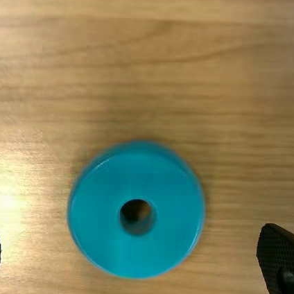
point <76, 136> camera distance	13.1 cm.
point <39, 131> distance from point <17, 260>	6.9 cm.
depth to point <250, 179>	13.8 cm.
